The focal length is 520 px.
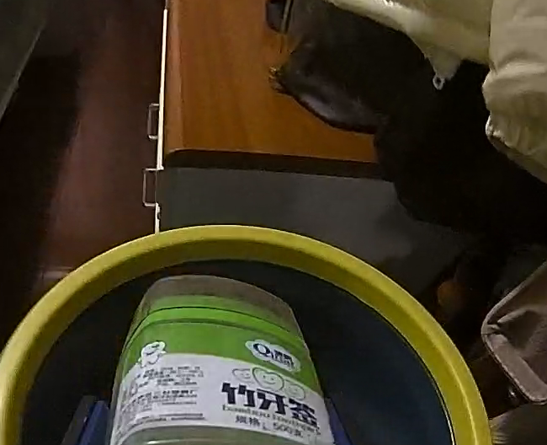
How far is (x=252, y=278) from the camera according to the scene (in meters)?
0.30

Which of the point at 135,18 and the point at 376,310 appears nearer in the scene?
the point at 376,310

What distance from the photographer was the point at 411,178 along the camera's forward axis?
16.04 inches

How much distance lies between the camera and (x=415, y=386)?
26.8 centimetres

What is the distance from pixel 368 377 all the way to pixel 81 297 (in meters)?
0.17

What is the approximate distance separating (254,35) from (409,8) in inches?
23.07

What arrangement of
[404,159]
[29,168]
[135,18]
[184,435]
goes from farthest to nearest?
[135,18], [29,168], [404,159], [184,435]

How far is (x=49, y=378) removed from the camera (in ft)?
0.73

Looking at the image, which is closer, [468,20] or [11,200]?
[468,20]

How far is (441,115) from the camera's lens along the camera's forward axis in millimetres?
356

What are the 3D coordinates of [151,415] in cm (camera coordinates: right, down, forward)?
(-2.1, 3.4, 8.6)

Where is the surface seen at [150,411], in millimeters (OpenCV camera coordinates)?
(-22, 34, 87)

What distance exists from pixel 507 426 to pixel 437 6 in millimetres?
317

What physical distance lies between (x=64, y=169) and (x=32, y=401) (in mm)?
1374

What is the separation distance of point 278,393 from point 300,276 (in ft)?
0.66

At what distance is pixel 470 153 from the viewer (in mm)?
372

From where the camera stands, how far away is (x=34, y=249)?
1.22m

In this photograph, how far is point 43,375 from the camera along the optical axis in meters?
0.22

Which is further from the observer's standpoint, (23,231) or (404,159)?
(23,231)

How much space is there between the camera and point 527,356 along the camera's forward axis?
0.32 meters

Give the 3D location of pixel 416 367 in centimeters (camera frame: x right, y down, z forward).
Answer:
(7.9, 7.7, 26.8)

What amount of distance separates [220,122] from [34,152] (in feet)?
3.68

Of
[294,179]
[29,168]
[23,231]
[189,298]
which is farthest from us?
[29,168]
